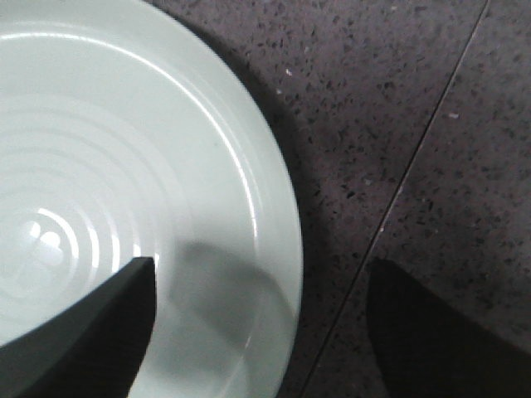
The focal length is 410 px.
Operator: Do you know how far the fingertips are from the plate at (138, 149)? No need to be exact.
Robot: about 7 cm
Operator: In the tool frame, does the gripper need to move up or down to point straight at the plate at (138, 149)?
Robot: up
